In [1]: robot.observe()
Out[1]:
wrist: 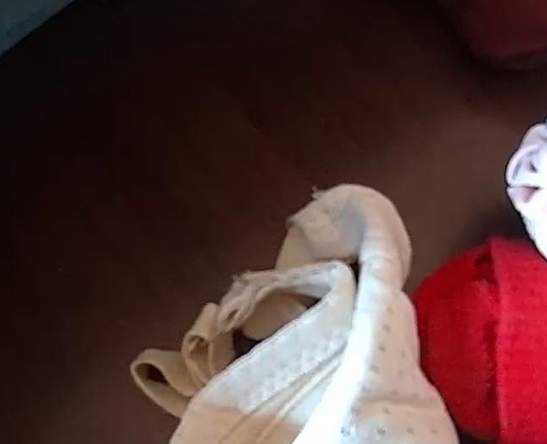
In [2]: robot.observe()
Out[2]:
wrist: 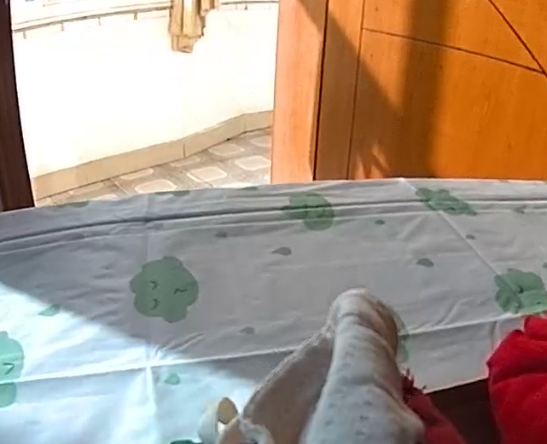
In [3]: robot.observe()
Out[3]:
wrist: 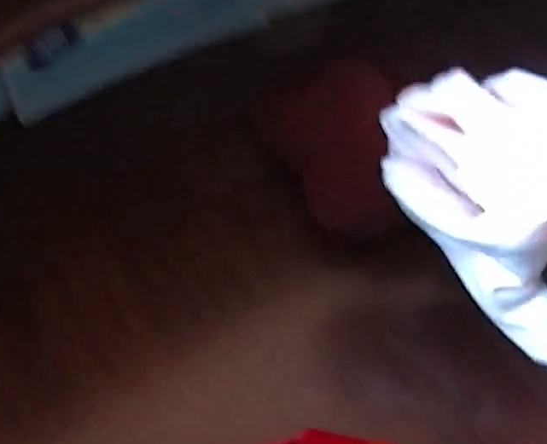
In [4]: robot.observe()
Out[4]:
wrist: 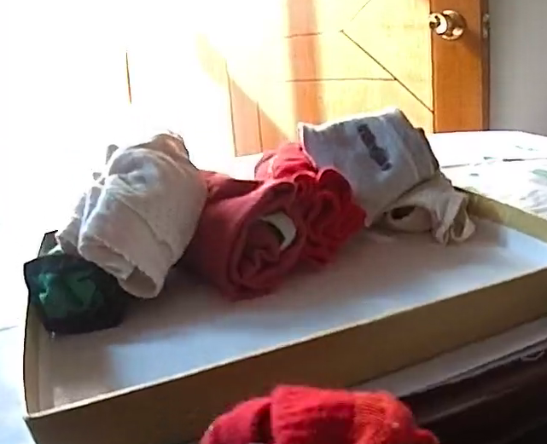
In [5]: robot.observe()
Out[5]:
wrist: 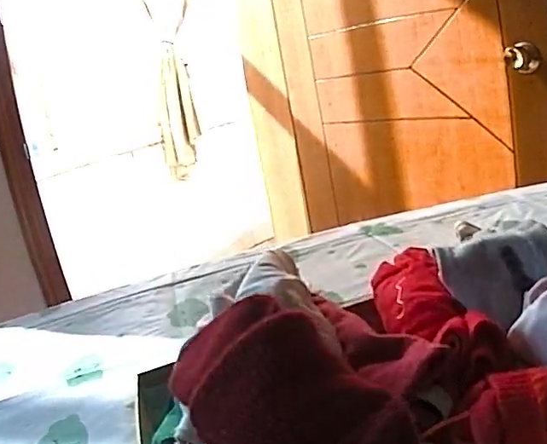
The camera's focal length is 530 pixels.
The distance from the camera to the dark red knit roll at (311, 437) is 0.091m.
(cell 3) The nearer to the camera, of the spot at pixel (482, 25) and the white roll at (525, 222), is the white roll at (525, 222).
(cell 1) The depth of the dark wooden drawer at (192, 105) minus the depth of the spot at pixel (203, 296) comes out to 0.024m.
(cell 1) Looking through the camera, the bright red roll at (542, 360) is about 0.108m away.
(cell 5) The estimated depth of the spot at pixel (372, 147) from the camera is 1.289m.
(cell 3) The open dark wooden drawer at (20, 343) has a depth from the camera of 0.169m.
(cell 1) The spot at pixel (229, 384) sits 0.104m from the camera.
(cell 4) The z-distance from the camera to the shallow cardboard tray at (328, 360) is 0.196m.
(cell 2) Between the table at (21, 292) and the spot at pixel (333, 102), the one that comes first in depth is the table at (21, 292).
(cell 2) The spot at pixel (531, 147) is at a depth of 0.892m.
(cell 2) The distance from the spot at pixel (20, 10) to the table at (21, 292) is 2.332m.
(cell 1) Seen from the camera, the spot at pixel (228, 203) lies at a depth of 0.162m.
